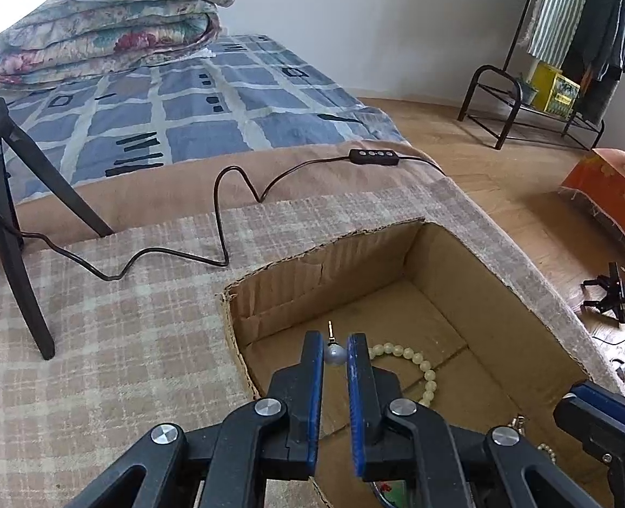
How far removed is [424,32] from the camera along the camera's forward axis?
1.39 meters

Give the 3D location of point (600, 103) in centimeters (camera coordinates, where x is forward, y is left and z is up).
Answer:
(139.9, -187.3, 101.1)

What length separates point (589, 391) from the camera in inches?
4.18

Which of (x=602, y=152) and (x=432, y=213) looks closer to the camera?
(x=432, y=213)

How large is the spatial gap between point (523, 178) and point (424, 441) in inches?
61.43

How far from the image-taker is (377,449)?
67 mm

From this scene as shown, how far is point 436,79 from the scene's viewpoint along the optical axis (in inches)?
64.08

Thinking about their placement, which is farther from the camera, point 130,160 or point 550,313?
point 130,160

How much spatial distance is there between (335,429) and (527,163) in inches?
68.00

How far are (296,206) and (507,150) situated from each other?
160.2cm

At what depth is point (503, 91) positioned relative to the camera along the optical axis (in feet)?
4.98

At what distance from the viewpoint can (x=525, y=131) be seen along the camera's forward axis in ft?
5.84

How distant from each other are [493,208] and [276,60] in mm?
851

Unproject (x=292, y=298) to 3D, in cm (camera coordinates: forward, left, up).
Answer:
(21.4, 1.3, -2.8)

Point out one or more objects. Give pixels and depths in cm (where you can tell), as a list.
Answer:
- grey pearl stud earring (334,353): 12.4 cm
- checked pink blanket (61,375): 17.3 cm
- black tripod (1,197)
- open cardboard box (278,290): 20.1 cm

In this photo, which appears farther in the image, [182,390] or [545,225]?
[545,225]

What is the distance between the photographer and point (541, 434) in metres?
0.17

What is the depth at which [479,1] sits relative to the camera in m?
1.28
